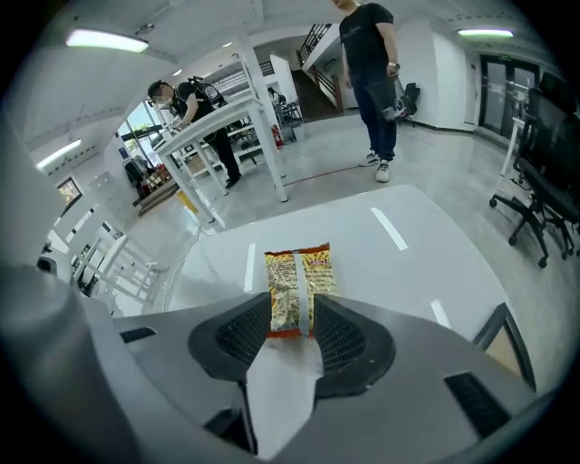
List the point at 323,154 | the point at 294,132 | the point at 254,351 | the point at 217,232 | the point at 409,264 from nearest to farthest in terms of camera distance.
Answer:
the point at 254,351 → the point at 409,264 → the point at 217,232 → the point at 323,154 → the point at 294,132

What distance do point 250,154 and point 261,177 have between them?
1611 mm

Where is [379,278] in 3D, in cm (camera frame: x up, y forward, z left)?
(-5.8, 13.4, -9.8)

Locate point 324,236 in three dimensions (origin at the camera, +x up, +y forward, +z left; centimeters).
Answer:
(-1.4, 19.5, -4.7)

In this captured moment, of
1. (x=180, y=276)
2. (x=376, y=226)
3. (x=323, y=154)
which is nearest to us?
(x=376, y=226)

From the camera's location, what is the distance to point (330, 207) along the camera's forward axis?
23.5 centimetres

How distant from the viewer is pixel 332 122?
2.66 meters

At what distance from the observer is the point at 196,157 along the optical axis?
251.1 cm

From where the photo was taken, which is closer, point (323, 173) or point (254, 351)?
point (254, 351)

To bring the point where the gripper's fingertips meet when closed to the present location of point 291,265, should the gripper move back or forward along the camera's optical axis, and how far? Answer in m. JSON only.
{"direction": "forward", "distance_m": 0.031}

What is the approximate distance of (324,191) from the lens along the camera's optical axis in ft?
3.47

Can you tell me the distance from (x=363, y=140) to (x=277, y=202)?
1.73 metres

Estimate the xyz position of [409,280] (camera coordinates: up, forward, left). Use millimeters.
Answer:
(-60, 121, -131)

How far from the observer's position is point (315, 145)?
2.05 meters

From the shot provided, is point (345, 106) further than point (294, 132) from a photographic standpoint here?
Yes

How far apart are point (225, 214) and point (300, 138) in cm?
245.0

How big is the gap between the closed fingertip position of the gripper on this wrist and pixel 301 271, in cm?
3.2

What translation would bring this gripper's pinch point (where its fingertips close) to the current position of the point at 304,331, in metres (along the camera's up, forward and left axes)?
(-0.042, 0.001, -0.018)

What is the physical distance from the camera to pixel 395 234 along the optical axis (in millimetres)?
164

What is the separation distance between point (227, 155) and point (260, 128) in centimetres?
106.0

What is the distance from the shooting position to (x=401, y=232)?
163mm

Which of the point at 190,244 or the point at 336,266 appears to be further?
the point at 190,244

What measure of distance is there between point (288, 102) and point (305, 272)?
17.173ft

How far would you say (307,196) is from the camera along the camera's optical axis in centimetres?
107.2

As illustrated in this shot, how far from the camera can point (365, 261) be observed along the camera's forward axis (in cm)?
15.4

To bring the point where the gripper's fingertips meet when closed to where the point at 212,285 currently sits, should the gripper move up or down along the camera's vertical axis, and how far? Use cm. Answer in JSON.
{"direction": "down", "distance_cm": 3.7}

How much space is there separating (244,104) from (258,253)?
2.819 ft
